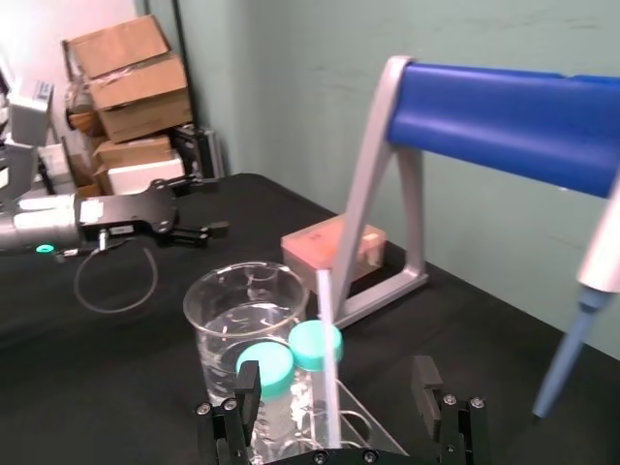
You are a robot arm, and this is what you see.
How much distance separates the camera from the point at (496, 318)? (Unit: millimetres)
It's 439 mm away.
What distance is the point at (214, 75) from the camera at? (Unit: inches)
Estimated at 62.6 in.
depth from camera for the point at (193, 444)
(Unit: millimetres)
About 316 mm from the camera.
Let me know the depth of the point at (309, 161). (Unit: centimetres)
Approximately 120.8 cm.
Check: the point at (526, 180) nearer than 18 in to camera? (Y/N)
N
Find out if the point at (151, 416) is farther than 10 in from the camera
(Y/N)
Y
